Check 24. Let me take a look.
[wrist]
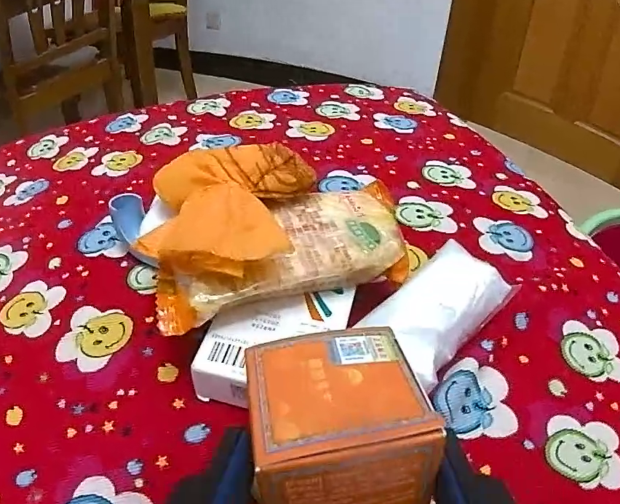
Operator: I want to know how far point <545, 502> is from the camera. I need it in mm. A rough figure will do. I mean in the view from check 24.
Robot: 123 millimeters
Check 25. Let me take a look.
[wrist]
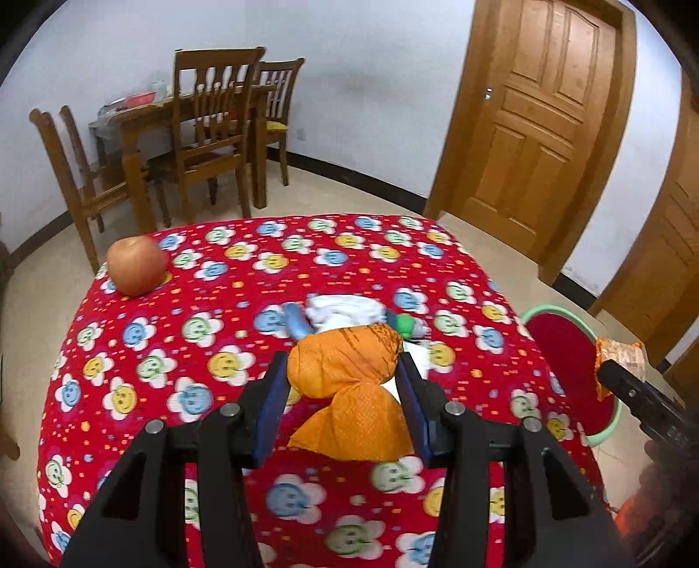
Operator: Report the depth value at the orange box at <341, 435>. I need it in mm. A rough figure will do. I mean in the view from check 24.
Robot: 91 millimeters
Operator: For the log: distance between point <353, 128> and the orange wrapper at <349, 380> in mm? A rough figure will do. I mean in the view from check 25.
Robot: 1895 millimeters
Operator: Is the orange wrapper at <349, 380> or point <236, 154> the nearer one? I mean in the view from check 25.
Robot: The orange wrapper at <349, 380>
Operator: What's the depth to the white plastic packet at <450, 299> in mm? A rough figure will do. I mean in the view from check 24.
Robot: 164 millimeters
